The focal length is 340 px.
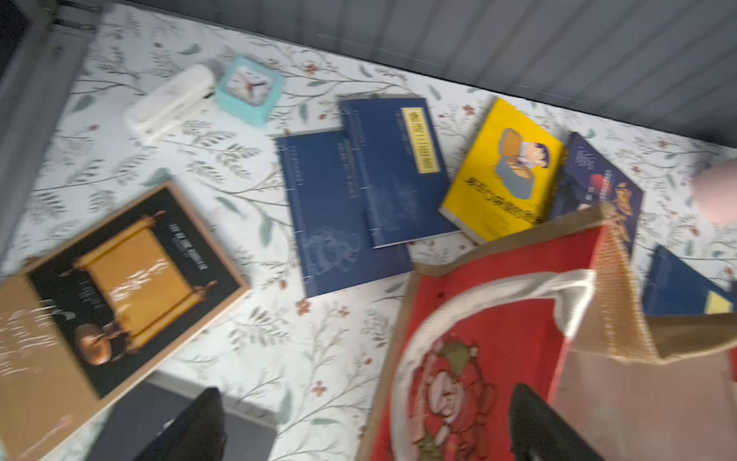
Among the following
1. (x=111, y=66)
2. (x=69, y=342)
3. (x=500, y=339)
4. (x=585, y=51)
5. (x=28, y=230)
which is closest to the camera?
(x=500, y=339)

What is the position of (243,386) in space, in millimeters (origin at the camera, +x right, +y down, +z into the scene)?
(-125, 145, 346)

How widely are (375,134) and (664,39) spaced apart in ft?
1.308

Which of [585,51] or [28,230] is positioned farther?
[585,51]

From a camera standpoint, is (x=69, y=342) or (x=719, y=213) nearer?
(x=69, y=342)

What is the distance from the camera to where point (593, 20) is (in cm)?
41.8

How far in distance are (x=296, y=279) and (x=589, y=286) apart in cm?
28.2

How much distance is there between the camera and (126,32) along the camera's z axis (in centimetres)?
40.0

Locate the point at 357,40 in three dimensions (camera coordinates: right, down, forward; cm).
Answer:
(-1.6, -25.6, 47.2)

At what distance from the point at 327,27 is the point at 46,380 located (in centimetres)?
47.4

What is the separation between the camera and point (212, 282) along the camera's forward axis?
0.343 m

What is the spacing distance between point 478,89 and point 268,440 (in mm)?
504

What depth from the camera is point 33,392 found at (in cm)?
29.4

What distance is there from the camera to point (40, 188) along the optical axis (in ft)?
1.129

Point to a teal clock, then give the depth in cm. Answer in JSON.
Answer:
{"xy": [250, 89], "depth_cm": 38.9}

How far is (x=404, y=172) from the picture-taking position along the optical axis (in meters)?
0.426

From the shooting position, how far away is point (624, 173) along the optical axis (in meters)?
0.513

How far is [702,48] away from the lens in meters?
0.445
